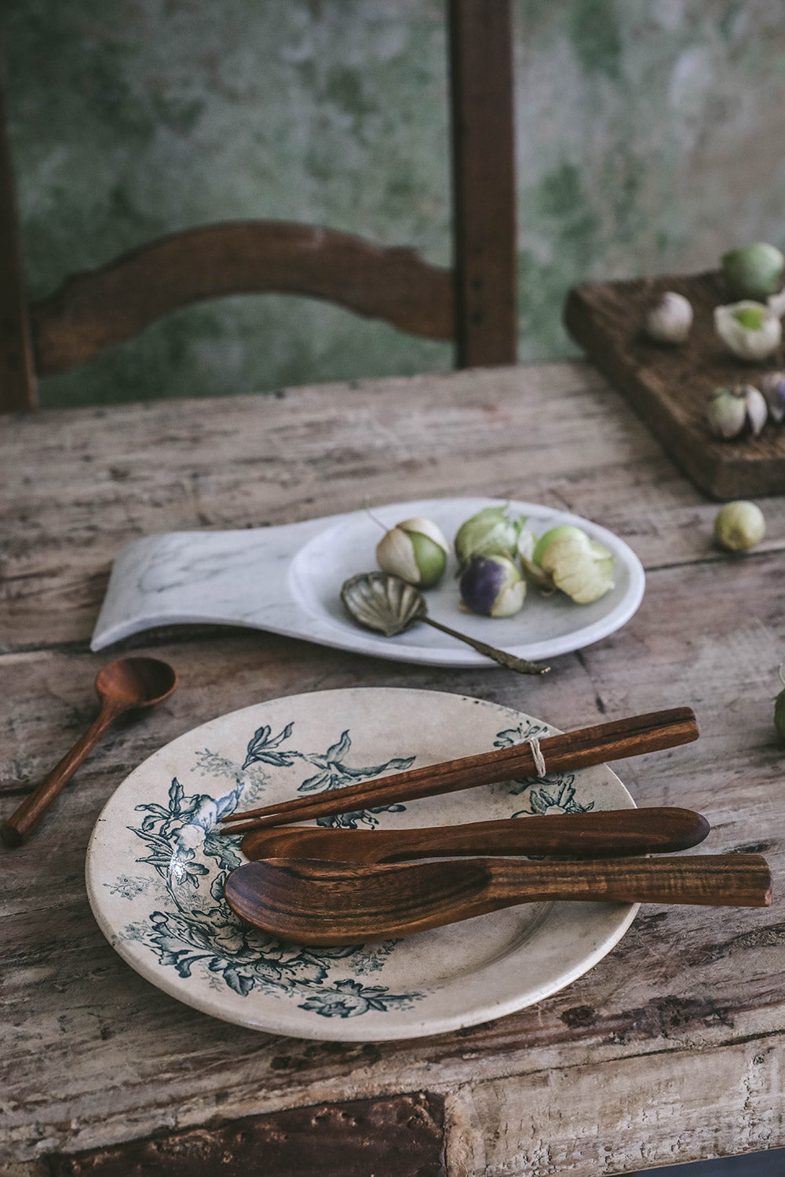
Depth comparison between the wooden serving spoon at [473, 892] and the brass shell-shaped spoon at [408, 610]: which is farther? The brass shell-shaped spoon is the more distant one.
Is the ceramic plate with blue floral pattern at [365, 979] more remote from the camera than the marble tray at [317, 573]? No.
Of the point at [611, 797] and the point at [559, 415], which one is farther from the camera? It would be the point at [559, 415].
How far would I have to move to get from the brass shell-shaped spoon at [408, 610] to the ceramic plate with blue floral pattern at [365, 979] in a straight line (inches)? approx 10.0 inches
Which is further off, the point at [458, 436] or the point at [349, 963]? The point at [458, 436] is further.
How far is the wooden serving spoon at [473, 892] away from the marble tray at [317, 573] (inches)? The distance is about 12.1 inches.
